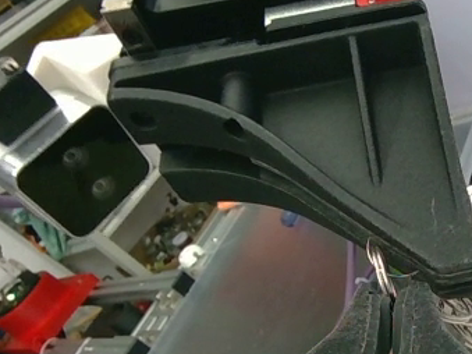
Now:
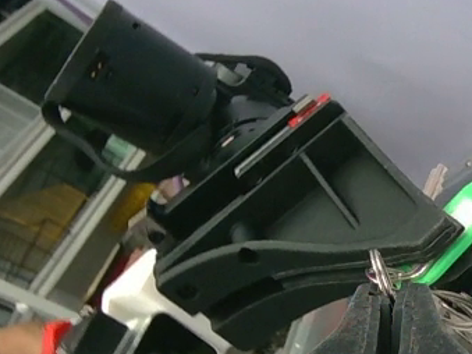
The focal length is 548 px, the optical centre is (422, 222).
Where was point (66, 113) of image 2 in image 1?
moved
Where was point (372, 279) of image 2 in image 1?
moved
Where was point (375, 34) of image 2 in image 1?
out of view
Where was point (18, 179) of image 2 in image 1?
out of view
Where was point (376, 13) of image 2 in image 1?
out of view
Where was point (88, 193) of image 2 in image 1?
out of view
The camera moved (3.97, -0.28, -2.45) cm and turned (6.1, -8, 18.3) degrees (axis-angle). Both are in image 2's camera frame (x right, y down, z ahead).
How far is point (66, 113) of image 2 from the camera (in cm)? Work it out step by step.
Match in image 1: it moved, so can't triangulate
Depth ≈ 26.0 cm
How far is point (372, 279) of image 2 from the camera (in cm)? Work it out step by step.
Match in image 1: it moved, so can't triangulate
Depth ≈ 18.4 cm
